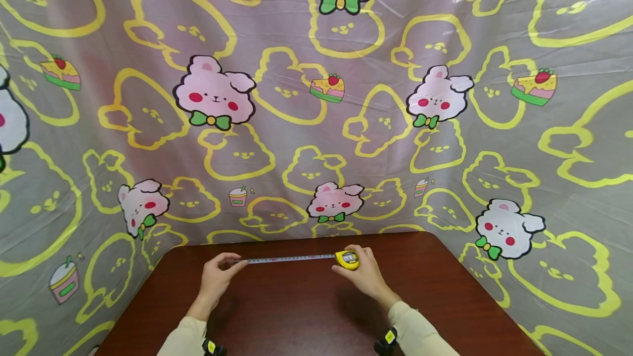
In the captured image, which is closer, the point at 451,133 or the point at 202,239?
the point at 451,133

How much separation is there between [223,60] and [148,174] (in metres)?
0.427

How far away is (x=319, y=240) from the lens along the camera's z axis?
2.907 feet

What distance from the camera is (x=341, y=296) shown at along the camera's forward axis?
65.6cm

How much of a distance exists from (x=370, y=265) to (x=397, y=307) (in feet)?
0.361

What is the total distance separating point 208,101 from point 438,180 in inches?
30.19

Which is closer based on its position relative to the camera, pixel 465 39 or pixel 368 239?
pixel 465 39

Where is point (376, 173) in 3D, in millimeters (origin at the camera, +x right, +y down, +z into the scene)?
(187, -17, 727)

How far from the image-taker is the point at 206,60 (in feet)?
1.815

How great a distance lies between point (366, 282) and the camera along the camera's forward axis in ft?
1.730

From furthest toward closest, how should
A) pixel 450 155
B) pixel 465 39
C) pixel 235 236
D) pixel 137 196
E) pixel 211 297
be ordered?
pixel 235 236 > pixel 450 155 > pixel 137 196 > pixel 465 39 > pixel 211 297

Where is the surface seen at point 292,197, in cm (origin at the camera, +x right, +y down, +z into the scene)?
(-8.0, 7.2, 76.1)

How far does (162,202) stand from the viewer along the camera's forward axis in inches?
29.17

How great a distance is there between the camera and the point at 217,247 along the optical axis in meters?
0.864

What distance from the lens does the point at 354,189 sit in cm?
76.0

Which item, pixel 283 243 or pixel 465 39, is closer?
pixel 465 39

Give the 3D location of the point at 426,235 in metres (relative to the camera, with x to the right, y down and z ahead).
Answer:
(0.438, 0.255, 0.927)

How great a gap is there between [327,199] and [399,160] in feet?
0.880

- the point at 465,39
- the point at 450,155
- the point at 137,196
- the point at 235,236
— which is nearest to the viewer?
the point at 465,39

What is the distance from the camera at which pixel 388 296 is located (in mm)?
495

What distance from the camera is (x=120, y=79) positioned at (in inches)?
21.74

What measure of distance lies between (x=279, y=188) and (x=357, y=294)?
0.412 metres

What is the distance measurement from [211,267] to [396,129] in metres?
0.641
